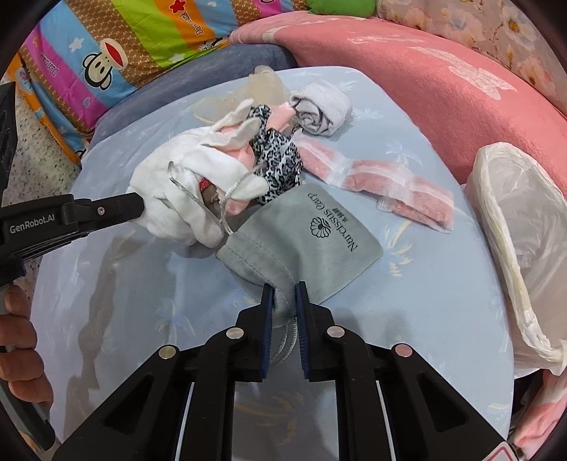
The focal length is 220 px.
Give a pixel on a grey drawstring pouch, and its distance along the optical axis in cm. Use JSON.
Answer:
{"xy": [312, 238], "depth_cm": 13.3}

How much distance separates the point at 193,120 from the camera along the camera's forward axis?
0.272m

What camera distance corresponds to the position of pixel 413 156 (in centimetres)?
17.3

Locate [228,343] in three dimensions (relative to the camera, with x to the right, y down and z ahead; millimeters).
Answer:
(-20, 38, 71)

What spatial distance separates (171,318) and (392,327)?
0.487ft

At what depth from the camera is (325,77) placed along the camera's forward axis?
0.933ft

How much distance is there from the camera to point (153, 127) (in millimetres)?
303

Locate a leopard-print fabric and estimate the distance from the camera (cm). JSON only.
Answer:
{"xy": [280, 160], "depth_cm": 15.5}

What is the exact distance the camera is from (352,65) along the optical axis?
332mm

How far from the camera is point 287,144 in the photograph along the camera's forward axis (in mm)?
166

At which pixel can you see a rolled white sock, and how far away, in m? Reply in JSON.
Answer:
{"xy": [321, 108], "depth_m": 0.174}

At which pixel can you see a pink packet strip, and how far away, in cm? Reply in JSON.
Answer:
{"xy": [383, 184], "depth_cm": 14.6}

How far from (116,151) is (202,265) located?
0.353m

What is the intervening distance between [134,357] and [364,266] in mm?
184

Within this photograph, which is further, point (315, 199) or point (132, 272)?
point (132, 272)

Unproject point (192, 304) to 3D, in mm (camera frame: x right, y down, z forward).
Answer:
(-65, 46, 140)

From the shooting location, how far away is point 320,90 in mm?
176

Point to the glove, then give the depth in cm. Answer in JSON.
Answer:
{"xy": [188, 184], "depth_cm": 12.7}

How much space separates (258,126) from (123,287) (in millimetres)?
181

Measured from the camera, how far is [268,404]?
0.332ft

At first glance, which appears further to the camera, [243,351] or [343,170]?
[343,170]

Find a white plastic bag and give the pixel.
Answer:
(521, 241)

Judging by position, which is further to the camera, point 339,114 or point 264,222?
point 339,114
